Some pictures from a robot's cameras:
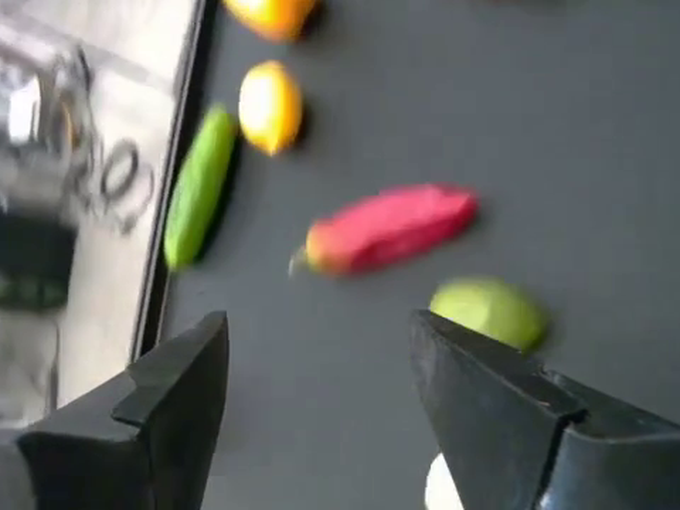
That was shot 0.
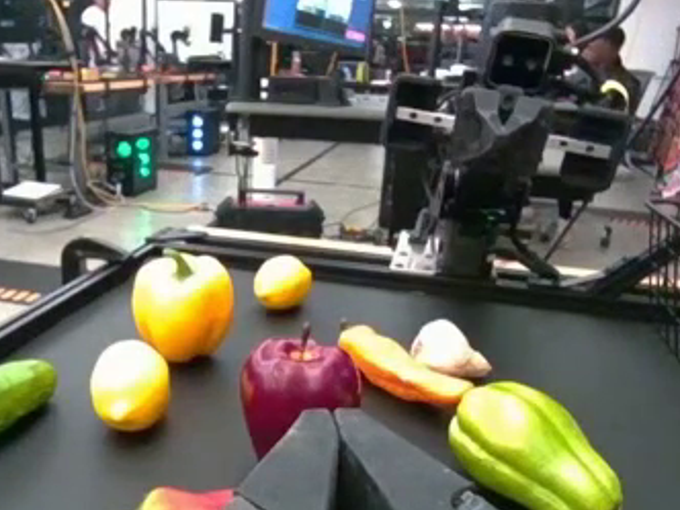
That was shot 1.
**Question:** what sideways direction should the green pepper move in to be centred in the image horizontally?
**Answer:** left

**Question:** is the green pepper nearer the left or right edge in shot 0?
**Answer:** left

